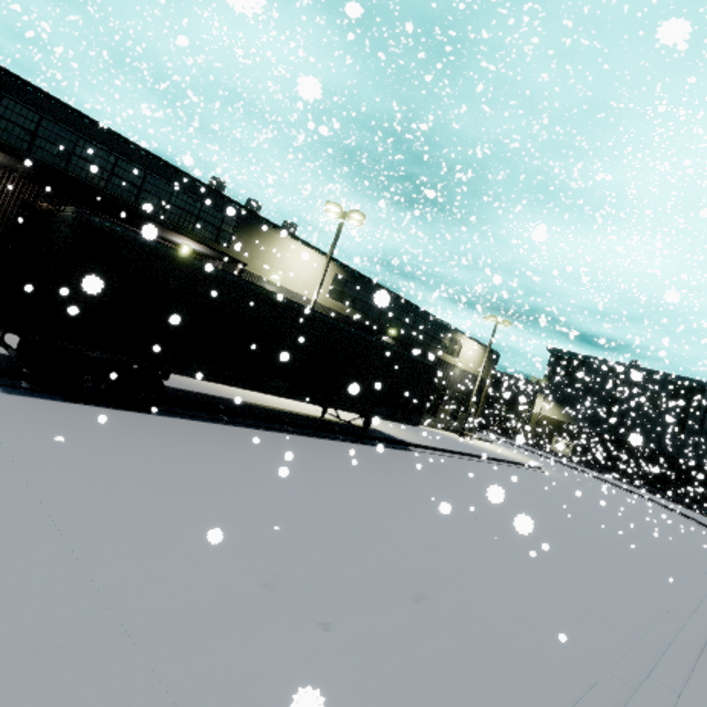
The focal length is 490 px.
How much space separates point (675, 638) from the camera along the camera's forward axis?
7.82m

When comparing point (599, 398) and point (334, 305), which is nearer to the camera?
point (334, 305)

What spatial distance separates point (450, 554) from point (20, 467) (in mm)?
6962

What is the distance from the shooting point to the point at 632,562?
14.1m

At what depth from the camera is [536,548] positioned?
11837 mm

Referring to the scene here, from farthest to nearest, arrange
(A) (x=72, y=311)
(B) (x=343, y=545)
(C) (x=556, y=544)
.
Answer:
(C) (x=556, y=544)
(A) (x=72, y=311)
(B) (x=343, y=545)

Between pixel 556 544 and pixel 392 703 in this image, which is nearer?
pixel 392 703

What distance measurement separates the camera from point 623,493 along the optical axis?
41.4 meters

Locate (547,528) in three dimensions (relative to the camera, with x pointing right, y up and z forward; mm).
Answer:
(5685, -5066, 14649)

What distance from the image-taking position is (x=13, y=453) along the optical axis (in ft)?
22.9

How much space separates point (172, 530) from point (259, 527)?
1.41 m

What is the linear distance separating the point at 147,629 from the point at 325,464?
8.80 metres

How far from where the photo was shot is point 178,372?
12.3 meters

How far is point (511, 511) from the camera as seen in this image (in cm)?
1541

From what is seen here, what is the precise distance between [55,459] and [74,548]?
2.62m

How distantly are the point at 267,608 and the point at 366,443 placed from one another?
13.9 m

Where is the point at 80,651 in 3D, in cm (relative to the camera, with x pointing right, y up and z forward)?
(-203, -220, 388)

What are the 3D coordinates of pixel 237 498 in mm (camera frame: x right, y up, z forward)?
(-1886, -2343, 8303)

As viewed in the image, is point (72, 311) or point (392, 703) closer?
point (392, 703)

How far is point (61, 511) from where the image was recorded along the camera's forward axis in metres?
5.85

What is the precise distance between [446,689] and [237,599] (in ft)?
7.30

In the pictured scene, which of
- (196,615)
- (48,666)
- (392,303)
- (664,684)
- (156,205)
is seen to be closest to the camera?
(48,666)

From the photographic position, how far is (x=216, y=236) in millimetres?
22460
